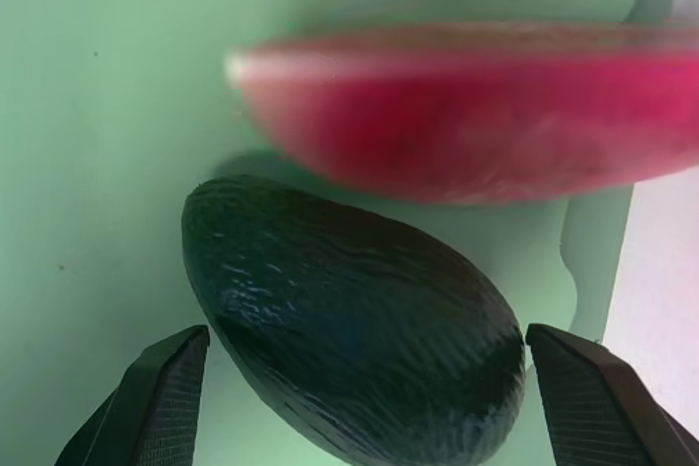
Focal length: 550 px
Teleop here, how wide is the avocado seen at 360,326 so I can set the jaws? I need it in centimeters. 5.2 cm
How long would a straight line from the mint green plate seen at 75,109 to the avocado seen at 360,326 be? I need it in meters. 0.098 m
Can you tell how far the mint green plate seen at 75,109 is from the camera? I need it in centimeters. 14.4 cm
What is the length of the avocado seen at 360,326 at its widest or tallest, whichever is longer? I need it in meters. 0.080 m
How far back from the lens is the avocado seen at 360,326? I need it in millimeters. 111 mm
